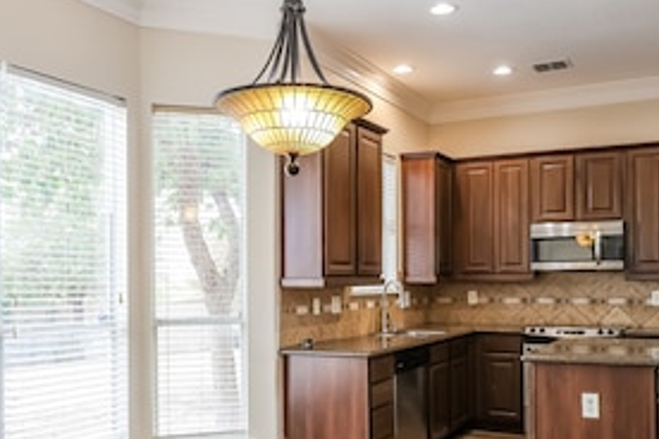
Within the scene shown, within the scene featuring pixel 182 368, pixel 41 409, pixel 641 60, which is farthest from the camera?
pixel 641 60

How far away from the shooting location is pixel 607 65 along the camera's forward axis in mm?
5831

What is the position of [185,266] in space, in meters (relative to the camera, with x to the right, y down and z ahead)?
(-0.92, 0.31, 4.39)

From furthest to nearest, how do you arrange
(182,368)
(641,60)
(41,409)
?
1. (641,60)
2. (182,368)
3. (41,409)

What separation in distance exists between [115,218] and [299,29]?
1721mm

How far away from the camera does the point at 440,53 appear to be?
18.1ft

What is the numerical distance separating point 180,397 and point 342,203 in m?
1.71

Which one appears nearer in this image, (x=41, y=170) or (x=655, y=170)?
(x=41, y=170)

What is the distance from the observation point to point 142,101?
173 inches

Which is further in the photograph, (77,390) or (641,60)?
(641,60)

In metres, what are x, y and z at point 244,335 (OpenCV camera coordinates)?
(-0.55, 0.77, 4.48)

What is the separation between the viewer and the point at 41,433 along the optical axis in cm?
365

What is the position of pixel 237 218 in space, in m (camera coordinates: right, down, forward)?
(-0.60, 0.01, 4.54)

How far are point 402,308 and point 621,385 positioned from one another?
2921mm

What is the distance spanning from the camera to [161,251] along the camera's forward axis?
435 cm

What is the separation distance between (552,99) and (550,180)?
846 millimetres

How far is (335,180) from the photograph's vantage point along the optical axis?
4.80 meters

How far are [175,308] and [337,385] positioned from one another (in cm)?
115

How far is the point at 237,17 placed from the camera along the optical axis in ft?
15.1

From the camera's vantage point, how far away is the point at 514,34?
5.05m

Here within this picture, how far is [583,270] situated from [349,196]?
258cm

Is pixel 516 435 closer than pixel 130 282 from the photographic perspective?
No

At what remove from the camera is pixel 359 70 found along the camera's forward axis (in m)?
5.65
